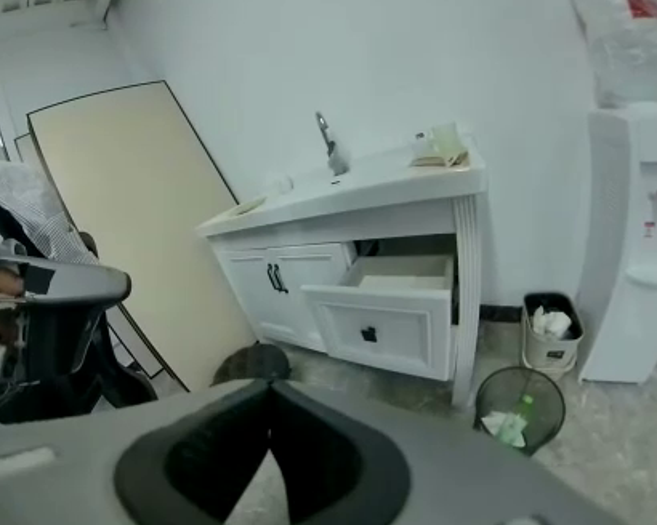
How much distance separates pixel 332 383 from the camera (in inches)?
40.26

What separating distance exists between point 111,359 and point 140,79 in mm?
2085

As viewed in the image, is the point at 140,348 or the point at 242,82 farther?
the point at 140,348

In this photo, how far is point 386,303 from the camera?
0.43m

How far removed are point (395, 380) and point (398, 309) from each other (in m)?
0.69

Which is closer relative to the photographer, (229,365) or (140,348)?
(229,365)

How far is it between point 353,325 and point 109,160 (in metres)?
1.41

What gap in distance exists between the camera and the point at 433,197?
0.46 metres

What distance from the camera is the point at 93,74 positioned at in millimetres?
992

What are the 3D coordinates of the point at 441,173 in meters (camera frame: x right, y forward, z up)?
(0.214, 0.433, 0.162)

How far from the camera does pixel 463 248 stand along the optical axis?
525 millimetres

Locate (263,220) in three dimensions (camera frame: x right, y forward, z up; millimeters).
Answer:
(-195, 712, 132)

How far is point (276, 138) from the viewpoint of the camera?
111.0cm

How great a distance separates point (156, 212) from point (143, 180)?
0.20m

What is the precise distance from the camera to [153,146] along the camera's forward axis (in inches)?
42.42

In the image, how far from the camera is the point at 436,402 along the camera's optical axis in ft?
2.70

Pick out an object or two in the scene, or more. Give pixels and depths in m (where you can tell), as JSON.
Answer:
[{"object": "water dispenser", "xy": [656, 237]}, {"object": "drawer", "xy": [385, 319], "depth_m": 0.453}, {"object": "wire trash bin", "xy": [523, 404]}]

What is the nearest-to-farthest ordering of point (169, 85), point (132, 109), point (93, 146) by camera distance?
point (93, 146), point (132, 109), point (169, 85)
